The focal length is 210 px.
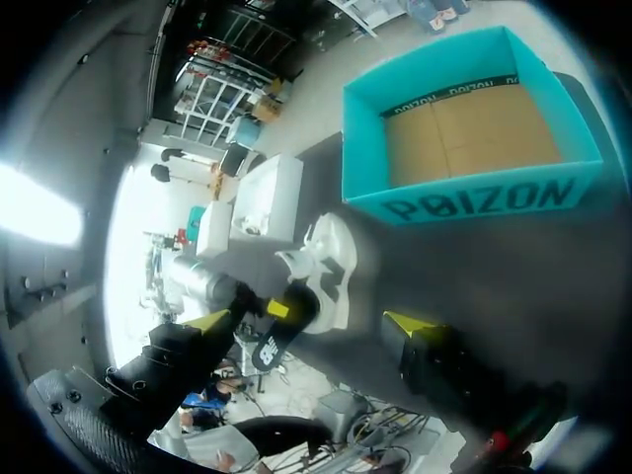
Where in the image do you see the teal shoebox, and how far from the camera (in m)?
[474, 202], 0.221 m

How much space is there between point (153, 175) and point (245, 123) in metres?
2.322

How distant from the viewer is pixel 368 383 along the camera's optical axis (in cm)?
37.0

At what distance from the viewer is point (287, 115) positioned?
2.693 metres

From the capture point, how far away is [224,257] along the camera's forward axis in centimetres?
125.3

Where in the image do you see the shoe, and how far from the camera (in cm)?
(331, 248), 46.0 cm

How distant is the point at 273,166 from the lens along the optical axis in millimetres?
739

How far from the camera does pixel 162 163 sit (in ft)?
12.163

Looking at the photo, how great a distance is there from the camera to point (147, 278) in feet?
4.292

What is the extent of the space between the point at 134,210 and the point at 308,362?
185.96 inches

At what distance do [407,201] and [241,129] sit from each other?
3795 mm

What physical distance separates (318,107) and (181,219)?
11.771ft

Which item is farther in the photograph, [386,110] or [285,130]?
[285,130]

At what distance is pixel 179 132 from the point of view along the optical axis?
3.867 m

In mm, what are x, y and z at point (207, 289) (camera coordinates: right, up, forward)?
(-241, -122, 443)

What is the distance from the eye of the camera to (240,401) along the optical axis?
244.6 centimetres

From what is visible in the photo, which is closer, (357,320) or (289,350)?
(357,320)

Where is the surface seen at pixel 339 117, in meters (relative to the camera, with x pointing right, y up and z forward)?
(0.296, 1.204, 1.811)

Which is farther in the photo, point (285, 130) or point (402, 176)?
point (285, 130)
